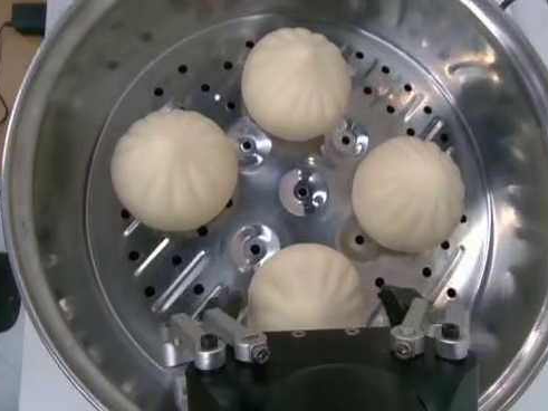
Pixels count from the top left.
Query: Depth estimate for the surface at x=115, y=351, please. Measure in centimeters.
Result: 19.3 centimeters
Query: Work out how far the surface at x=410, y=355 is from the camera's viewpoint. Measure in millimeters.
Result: 141 millimeters
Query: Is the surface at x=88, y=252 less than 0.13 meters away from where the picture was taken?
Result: no
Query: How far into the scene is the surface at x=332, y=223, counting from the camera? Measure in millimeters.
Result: 251 millimeters
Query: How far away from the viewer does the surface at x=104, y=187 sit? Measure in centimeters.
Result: 24.1 centimeters
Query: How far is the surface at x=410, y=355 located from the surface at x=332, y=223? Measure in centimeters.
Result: 12.0 centimeters
